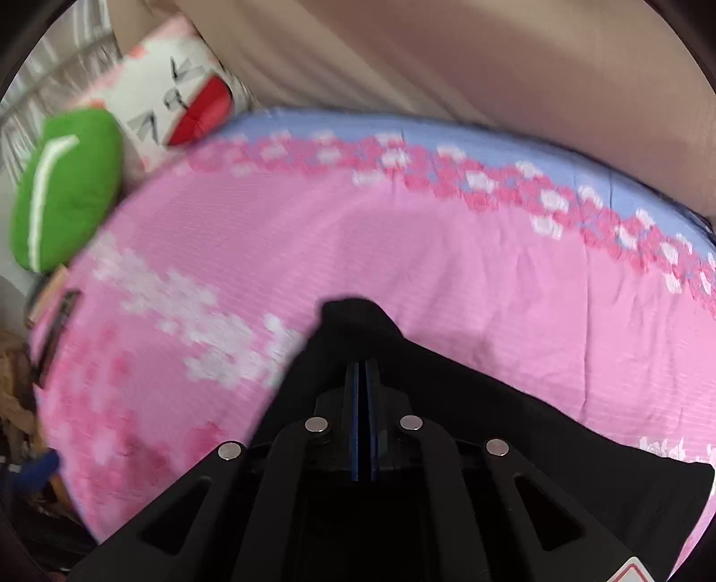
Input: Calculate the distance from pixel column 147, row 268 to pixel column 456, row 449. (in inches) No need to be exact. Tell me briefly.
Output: It's about 12 inches.
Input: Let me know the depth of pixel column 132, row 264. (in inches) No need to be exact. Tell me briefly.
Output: About 10 inches from the camera.
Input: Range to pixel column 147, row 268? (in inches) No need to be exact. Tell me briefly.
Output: The camera is 9 inches from pixel column 147, row 268.
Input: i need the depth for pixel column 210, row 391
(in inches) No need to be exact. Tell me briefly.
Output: 6 inches or so.
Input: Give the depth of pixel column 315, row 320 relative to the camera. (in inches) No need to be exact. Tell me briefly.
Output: 7 inches.
